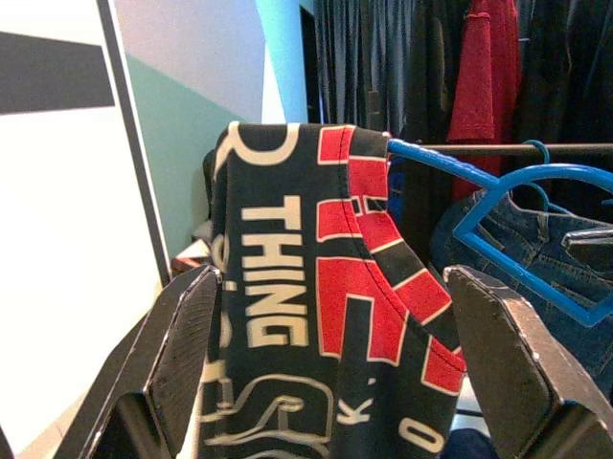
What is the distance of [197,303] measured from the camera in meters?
0.092

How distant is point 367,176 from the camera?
189 mm

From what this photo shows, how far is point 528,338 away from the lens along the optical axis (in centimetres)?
7.5

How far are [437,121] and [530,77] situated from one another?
0.650 ft

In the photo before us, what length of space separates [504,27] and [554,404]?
91.3 cm

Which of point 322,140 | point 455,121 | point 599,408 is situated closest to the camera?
point 599,408

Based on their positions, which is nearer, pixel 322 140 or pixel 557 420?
pixel 557 420

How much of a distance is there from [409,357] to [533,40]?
2.749 ft

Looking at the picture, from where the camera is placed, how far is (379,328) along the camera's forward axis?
0.195 m

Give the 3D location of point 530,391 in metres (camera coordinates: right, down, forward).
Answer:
(0.040, 0.030, 0.069)

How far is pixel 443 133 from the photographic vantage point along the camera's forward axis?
800mm

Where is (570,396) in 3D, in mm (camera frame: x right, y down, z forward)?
(43, 28, 64)

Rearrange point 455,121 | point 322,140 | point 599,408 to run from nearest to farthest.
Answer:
point 599,408 < point 322,140 < point 455,121

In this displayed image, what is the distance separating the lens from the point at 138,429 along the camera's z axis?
67 millimetres

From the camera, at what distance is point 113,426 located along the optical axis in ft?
0.211

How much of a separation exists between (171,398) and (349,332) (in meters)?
0.136

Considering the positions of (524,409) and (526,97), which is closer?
(524,409)

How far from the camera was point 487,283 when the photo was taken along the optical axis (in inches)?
3.63

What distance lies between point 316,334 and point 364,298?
0.036 metres

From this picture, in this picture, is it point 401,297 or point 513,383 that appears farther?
point 401,297

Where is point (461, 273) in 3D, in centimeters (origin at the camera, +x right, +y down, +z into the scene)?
(3.9, 1.2, 10.1)

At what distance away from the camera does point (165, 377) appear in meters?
0.073
